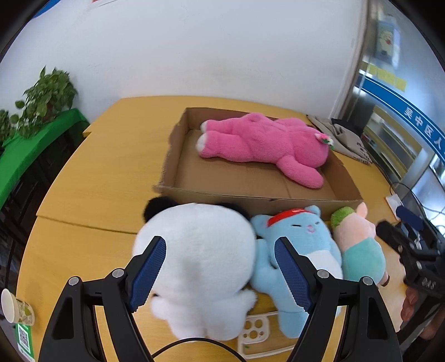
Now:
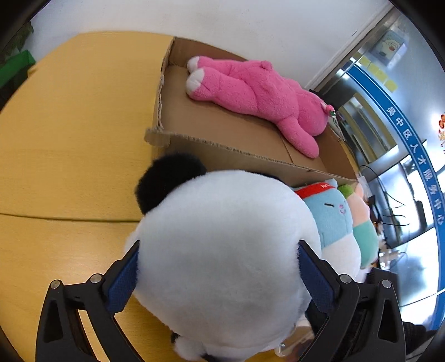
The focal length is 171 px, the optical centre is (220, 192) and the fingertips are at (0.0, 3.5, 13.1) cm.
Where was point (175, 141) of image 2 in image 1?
[165, 190]
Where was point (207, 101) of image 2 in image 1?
[213, 157]
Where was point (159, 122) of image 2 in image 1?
[162, 180]
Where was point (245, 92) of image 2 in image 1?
[239, 145]
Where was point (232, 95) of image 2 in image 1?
[229, 150]
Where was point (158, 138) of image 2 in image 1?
[157, 189]
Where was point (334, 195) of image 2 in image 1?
[304, 217]
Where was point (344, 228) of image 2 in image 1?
[312, 244]
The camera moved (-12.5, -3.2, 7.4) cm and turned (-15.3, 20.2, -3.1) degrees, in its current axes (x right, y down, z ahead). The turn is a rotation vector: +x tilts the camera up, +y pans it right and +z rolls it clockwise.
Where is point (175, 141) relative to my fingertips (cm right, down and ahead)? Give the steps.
In image 1: (165, 190)
Lens distortion: small
With the camera's turn undone = (165, 190) rotated by (15.3, -20.2, 3.1) degrees = (83, 131)
Disparity in x = 83 - 175 = -92 px
Pixels from centre = 83 - 220 = -137 px
Depth = (focal length · move right - pixels from centre · move ahead) / disparity = (171 · (-12.5) - (-137) · 7.4) / (-92) = (-2137.5 - (-1013.8)) / (-92) = -1123.7 / (-92) = 12.2 cm
Right of the camera ≈ -3.5 cm
Down from the camera ≈ -3.9 cm
From the fingertips = (right, down, depth) - fingertips = (-3.5, -3.9, 12.2) - (0.0, 3.5, 13.1) = (-3.5, -7.4, -0.9) cm
Between the fingers? no
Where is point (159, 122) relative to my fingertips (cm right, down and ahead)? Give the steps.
In image 1: (162, 180)
Lens distortion: noticeable, but triangulation still works here
With the camera's turn undone = (162, 180) rotated by (15.3, -20.2, 3.1) degrees = (76, 117)
Disparity in x = 76 - 159 = -83 px
Pixels from centre = 76 - 220 = -144 px
Depth = (focal length · move right - pixels from centre · move ahead) / disparity = (171 · (-12.5) - (-144) · 7.4) / (-83) = (-2137.5 - (-1065.6)) / (-83) = -1071.9 / (-83) = 12.9 cm
Right of the camera ≈ -5.1 cm
Down from the camera ≈ -5.8 cm
From the fingertips = (right, down, depth) - fingertips = (-5.1, -5.8, 12.9) - (0.0, 3.5, 13.1) = (-5.1, -9.3, -0.2) cm
Between the fingers? no
